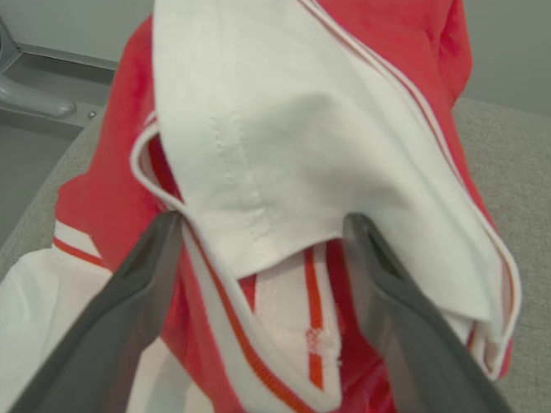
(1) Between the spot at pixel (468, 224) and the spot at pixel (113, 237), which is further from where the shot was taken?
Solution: the spot at pixel (113, 237)
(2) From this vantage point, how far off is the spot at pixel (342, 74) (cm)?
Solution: 11.6 cm
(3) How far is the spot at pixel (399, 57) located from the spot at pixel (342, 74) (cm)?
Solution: 4.5 cm
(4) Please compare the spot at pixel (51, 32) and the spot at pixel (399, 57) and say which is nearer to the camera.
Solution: the spot at pixel (399, 57)
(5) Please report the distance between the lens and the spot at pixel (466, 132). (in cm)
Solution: 24.4 cm
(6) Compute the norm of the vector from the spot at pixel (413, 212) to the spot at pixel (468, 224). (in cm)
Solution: 1.9 cm
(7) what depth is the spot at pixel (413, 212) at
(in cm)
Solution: 10.6 cm
